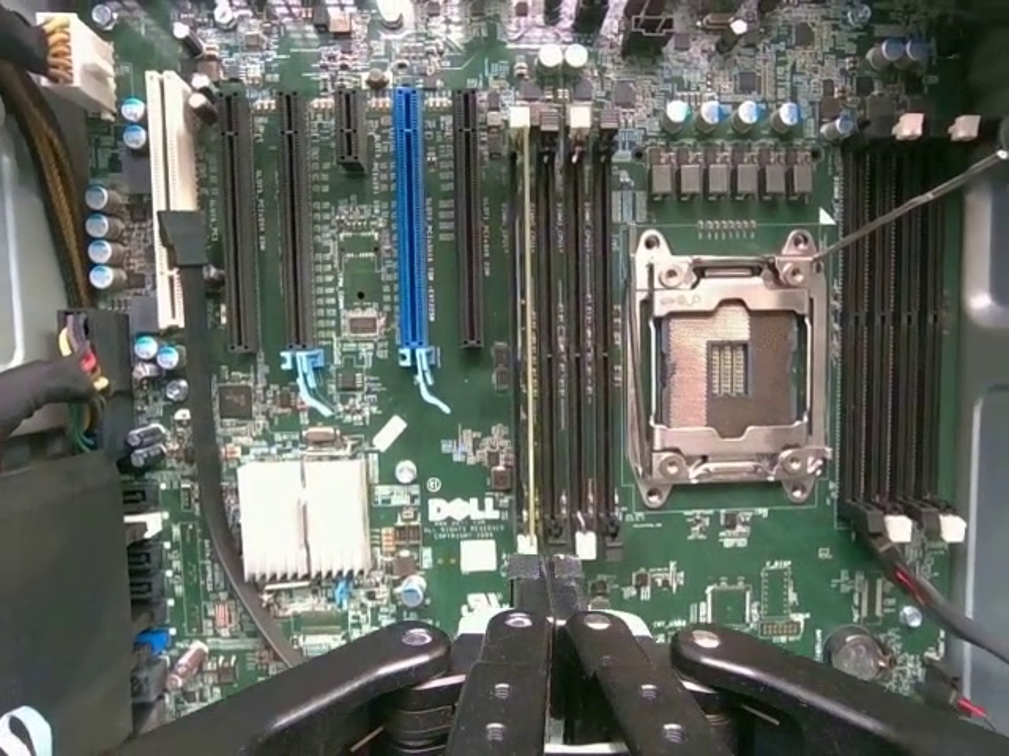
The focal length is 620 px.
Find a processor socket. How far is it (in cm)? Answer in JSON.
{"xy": [727, 331], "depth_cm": 22.9}
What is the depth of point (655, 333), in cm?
22.8
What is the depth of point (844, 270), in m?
0.23
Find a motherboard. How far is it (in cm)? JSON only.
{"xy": [604, 235], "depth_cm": 22.6}
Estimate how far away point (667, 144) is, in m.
0.23
